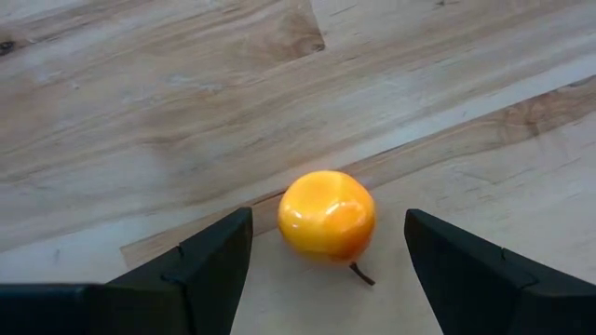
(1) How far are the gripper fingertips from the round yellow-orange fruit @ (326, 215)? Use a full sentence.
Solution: From the fingertips, the distance to the round yellow-orange fruit @ (326, 215) comes to 19 mm.
